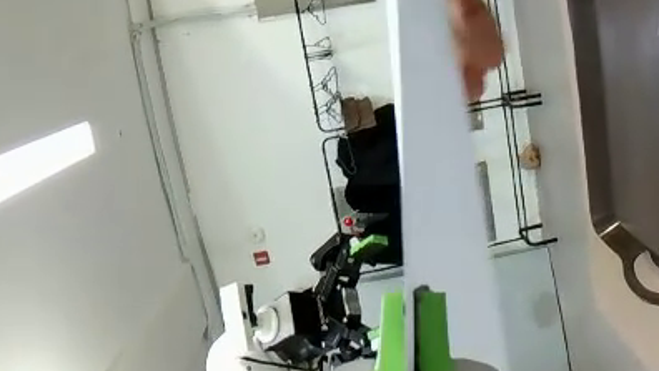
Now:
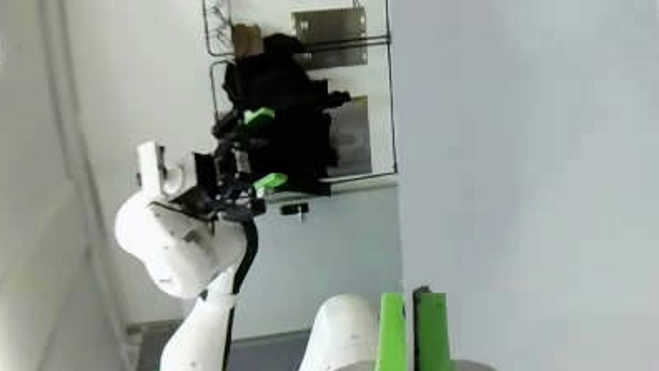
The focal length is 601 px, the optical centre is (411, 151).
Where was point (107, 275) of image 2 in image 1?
hidden
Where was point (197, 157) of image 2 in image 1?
[293, 297]
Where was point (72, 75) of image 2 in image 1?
[180, 159]
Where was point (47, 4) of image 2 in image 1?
[148, 89]
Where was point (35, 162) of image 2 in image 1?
[145, 249]
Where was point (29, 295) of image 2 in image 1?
out of view
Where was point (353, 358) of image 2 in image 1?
out of view
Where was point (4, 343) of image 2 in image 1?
out of view
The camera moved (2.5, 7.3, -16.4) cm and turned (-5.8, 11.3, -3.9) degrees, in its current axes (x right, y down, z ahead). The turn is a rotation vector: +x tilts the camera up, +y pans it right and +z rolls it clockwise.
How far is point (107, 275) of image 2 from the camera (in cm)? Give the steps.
In image 1: hidden, so can't triangulate
Depth: about 439.9 cm
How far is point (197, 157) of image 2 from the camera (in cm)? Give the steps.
In image 1: (293, 297)
Lens distortion: too large to triangulate
Depth: about 76.5 cm
